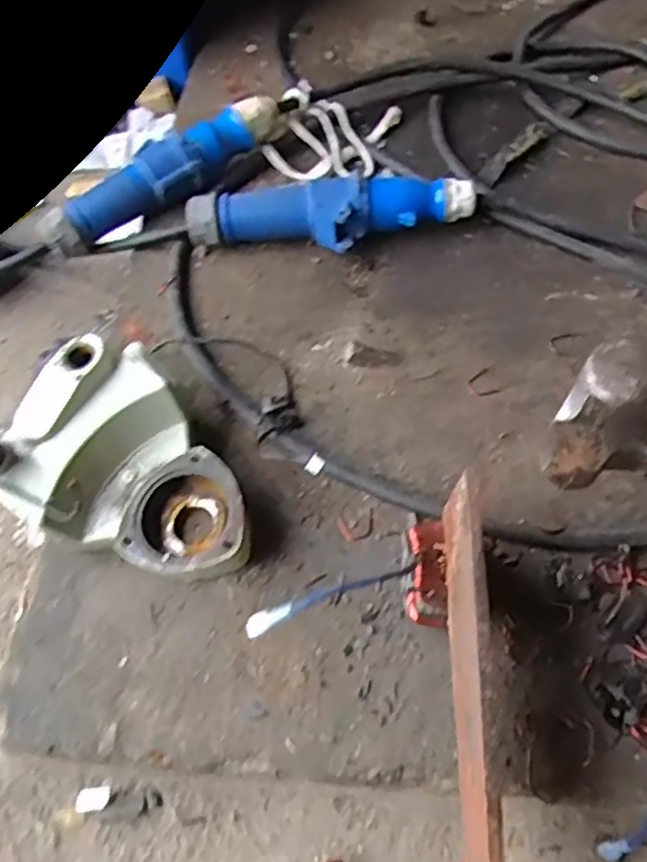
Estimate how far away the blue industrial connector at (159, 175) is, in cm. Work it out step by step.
Edge pixels: (42, 236), (278, 115)
Physical size ≈ 24.4 cm
Apparent size = sqrt((278 - 42)^2 + (236 - 115)^2) = 265 px
Focal length ≈ 680 px
Depth = focal length * physical size / apparent size = 680 * 24.4 / 265 = 62.6 cm
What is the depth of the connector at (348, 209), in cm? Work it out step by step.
Edge pixels: (186, 231), (476, 195)
Physical size ≈ 25.1 cm
Apparent size = sqrt((476 - 186)^2 + (231 - 195)^2) = 292 px
Depth = focal length * physical size / apparent size = 680 * 25.1 / 292 = 58.5 cm
